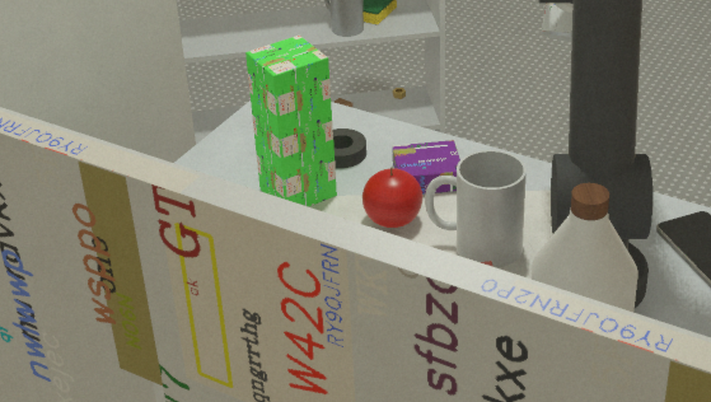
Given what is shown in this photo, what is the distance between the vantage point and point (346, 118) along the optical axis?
169.3 centimetres

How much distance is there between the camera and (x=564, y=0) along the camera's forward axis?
1.383 m

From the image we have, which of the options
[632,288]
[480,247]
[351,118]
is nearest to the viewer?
[632,288]

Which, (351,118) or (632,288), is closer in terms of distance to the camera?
(632,288)

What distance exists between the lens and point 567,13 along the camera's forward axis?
1586 mm

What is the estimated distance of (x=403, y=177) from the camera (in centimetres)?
146.4

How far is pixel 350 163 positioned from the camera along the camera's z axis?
1.596m

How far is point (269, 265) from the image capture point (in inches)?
24.40

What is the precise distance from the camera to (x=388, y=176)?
1.464 metres

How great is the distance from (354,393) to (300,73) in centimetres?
82.4

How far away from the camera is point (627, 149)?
127.4cm

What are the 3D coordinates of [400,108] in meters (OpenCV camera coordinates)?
(0.096, -0.200, 2.715)

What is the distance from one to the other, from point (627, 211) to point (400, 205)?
28.6 centimetres

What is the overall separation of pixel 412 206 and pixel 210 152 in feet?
1.057

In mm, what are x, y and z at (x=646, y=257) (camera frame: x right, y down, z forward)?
(332, 65, 1427)

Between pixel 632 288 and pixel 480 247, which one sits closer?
pixel 632 288

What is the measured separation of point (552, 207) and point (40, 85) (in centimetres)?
68.5
